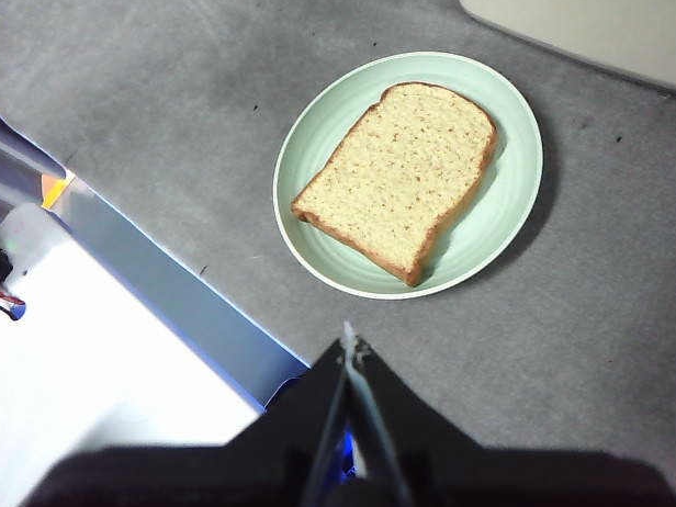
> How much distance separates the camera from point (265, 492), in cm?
5.3 cm
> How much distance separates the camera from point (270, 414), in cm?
8.9 cm
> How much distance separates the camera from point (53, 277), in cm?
46.2 cm
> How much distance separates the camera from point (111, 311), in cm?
42.7 cm
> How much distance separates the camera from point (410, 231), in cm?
33.8 cm
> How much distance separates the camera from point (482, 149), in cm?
34.4 cm
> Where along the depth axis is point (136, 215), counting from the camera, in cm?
45.8 cm
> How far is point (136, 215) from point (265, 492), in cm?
44.6 cm
